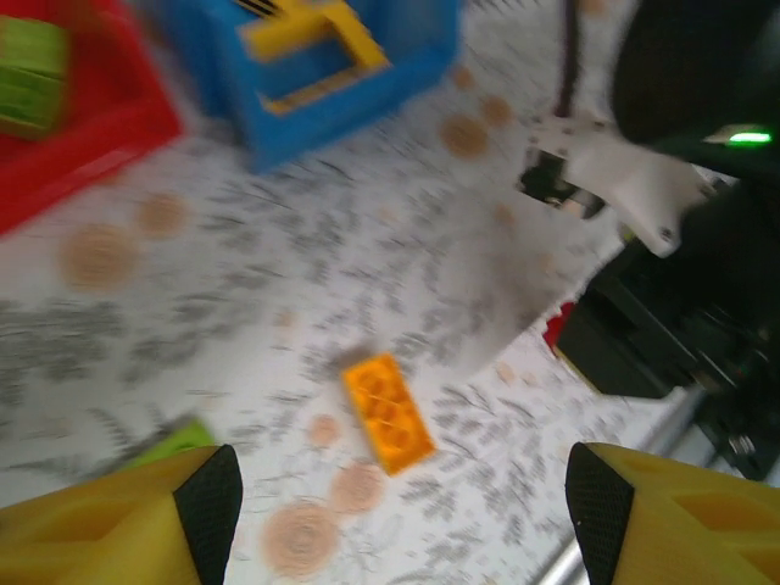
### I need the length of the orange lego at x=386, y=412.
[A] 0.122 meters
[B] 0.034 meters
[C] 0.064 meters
[C] 0.064 meters

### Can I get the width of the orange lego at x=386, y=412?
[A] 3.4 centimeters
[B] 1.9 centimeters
[A] 3.4 centimeters

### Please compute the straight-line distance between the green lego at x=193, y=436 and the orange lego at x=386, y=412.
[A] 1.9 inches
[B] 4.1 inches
[B] 4.1 inches

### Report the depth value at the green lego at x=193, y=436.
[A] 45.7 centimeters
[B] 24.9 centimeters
[B] 24.9 centimeters

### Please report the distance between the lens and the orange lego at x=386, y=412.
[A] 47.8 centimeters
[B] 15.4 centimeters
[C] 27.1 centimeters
[C] 27.1 centimeters

